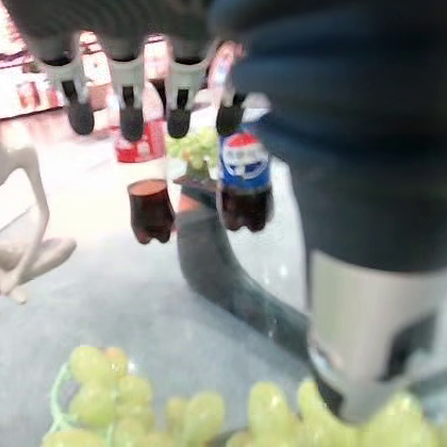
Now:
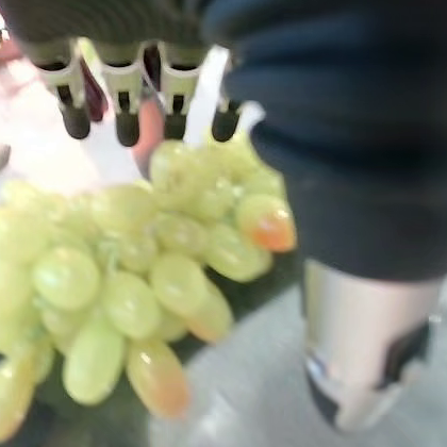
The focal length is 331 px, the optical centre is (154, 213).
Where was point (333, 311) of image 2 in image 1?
on the gripper
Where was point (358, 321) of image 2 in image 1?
on the gripper
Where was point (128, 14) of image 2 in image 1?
on the gripper
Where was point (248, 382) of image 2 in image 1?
out of view
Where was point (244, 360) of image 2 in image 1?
out of view
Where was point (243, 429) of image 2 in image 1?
out of view
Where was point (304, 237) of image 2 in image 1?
on the gripper
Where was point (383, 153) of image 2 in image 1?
on the gripper
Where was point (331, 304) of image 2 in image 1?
on the gripper
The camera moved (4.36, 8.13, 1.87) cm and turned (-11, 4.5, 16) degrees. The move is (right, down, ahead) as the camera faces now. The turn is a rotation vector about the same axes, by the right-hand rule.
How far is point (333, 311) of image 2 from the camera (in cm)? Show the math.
In image 1: it moves with the camera, so can't triangulate
Estimated depth ≈ 6.6 cm
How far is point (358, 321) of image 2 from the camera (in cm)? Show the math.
In image 1: it moves with the camera, so can't triangulate
Estimated depth ≈ 6.4 cm
